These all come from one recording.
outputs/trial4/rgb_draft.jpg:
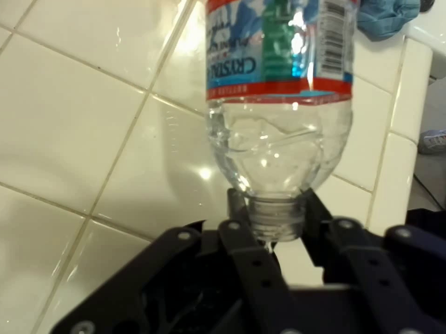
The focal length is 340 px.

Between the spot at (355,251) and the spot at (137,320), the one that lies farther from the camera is the spot at (355,251).
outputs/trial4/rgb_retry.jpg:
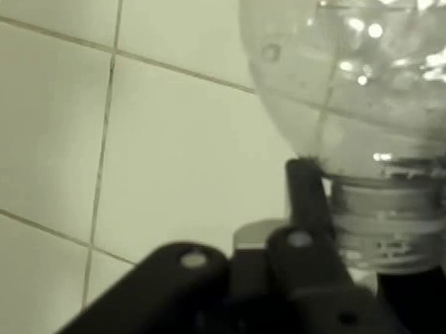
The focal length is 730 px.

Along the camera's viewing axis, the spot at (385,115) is 5.7 inches out.
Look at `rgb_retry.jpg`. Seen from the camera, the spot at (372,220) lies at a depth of 6.0 inches.
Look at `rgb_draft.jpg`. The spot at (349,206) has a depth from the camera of 12.0 inches.
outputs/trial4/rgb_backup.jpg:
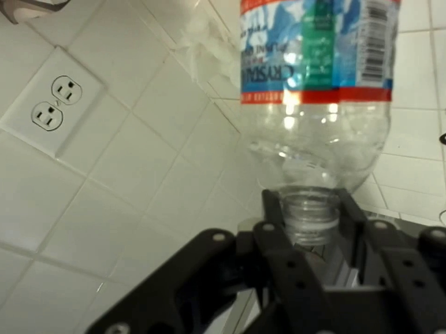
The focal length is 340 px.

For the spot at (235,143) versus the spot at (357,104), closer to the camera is the spot at (357,104).
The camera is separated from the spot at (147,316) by 3.4 inches.
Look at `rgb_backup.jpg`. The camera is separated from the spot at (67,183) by 17.8 inches.
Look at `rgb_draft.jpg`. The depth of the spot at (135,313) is 3.4 inches.
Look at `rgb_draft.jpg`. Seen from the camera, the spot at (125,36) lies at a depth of 11.3 inches.
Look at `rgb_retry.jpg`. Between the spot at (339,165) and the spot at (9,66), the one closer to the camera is the spot at (339,165).
